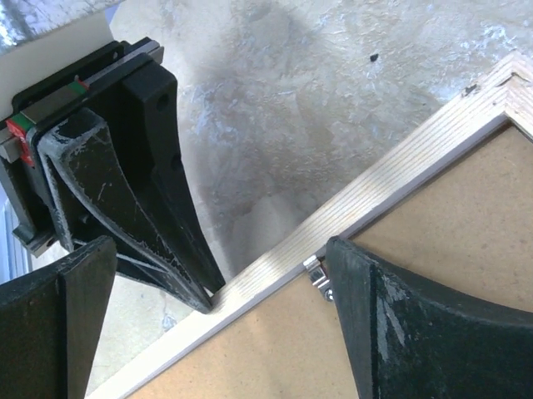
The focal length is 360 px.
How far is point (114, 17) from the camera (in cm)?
38.1
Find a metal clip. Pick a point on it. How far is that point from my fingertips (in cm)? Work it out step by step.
Where the fingertips would meet: pixel (221, 242), depth ≈ 15.0 cm
Metal clip: pixel (312, 263), depth ≈ 16.1 cm
Ahead = object depth - fingertip depth = 16.1 - 15.0 = 1.1 cm
Right of the fingertips ≈ 4.1 cm
Down from the fingertips ≈ 1.1 cm
Distance = √(ahead² + right² + down²) = √(1.1² + 4.1² + 1.1²) = 4.4 cm
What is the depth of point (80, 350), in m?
0.11
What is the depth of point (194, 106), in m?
0.26
